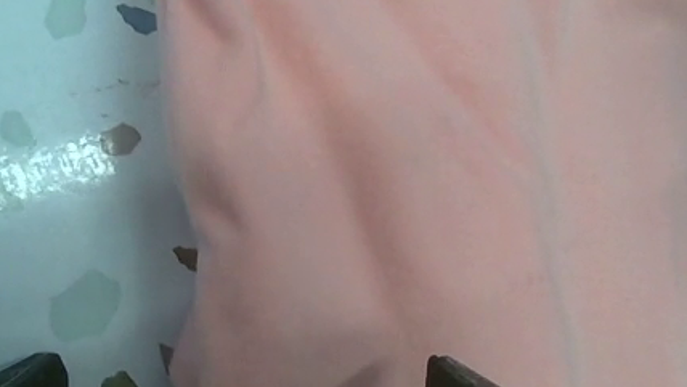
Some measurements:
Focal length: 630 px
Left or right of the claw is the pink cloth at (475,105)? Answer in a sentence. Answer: With the gripper as reference, the pink cloth sits to the right.
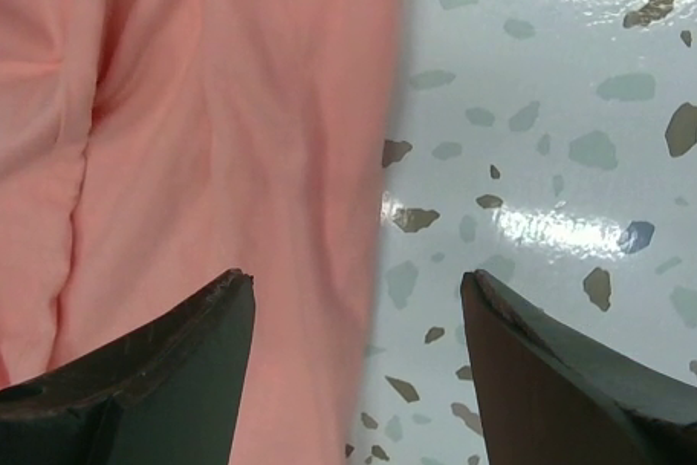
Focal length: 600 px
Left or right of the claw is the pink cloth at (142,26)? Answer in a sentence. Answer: With the gripper as reference, the pink cloth sits to the left.
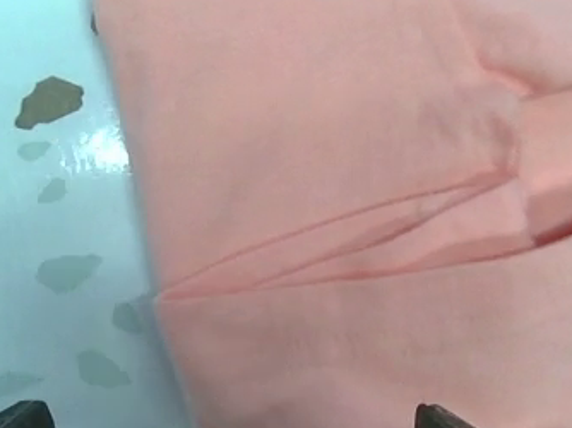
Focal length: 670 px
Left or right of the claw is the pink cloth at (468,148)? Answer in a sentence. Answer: With the gripper as reference, the pink cloth sits to the right.
